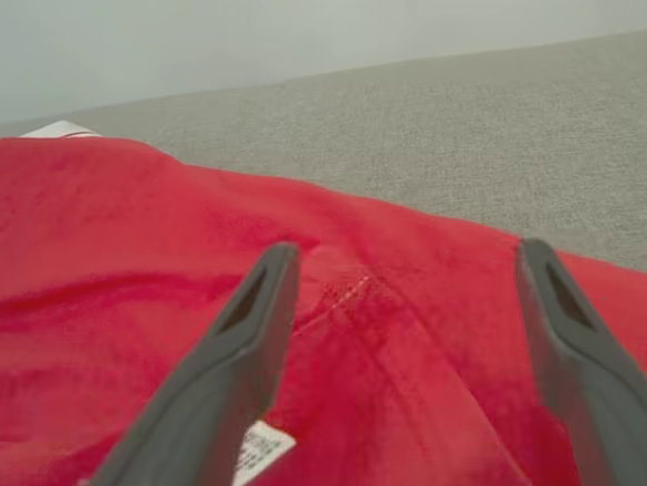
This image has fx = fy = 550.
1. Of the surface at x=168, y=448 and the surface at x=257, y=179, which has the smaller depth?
the surface at x=168, y=448
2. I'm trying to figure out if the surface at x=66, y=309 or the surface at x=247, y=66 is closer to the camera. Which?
the surface at x=66, y=309
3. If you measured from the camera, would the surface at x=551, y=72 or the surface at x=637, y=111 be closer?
the surface at x=637, y=111
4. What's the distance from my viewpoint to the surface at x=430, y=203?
~22.4 cm
